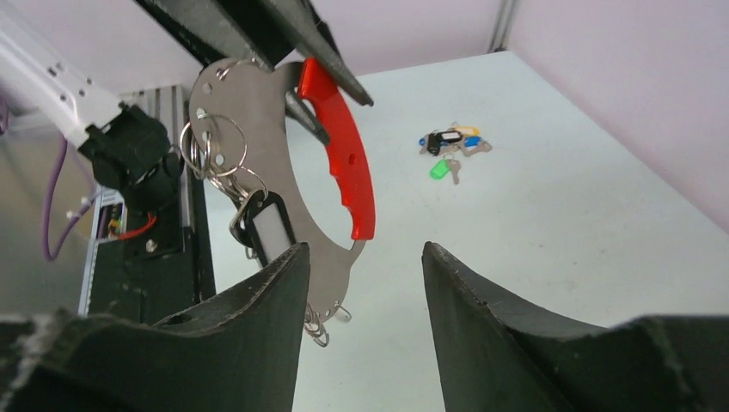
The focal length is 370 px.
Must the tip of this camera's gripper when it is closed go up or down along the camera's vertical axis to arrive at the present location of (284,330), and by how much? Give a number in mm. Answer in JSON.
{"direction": "down", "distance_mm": 17}

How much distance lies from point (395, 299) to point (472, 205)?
0.195 metres

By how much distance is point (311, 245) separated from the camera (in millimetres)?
192

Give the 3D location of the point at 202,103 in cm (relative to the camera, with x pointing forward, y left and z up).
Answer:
(13.4, 6.0, 3.8)

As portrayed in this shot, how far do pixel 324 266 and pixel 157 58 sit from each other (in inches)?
26.67

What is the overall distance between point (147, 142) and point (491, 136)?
1.744 ft

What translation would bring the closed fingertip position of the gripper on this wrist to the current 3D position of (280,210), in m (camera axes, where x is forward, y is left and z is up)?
(0.016, 0.038, 0.016)

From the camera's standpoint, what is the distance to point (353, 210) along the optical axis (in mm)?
221

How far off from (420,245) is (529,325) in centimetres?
44.0

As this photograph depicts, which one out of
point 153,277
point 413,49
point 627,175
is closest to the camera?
point 153,277

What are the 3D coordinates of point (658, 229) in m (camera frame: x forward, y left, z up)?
(0.529, -0.421, -0.032)

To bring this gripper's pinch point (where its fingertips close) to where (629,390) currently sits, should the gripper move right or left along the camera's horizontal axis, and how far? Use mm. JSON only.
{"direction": "right", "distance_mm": 28}

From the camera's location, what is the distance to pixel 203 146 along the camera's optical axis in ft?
0.446

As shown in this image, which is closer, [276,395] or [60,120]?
[276,395]

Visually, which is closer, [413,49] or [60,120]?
[60,120]

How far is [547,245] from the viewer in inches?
19.97

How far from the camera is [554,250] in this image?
0.503 m

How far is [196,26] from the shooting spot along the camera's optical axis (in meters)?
0.160

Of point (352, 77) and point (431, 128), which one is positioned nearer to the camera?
point (352, 77)

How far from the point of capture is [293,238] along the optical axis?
0.175 m

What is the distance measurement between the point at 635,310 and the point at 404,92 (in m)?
0.523

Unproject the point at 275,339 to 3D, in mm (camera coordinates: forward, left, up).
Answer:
(92, 23, -33)

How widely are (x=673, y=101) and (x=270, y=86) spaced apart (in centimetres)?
65.7

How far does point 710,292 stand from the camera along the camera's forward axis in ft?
1.530

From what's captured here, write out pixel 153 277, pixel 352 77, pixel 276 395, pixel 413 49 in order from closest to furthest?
pixel 276 395 < pixel 352 77 < pixel 153 277 < pixel 413 49

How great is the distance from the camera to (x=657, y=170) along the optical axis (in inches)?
23.82

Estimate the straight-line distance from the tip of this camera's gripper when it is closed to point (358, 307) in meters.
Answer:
0.315
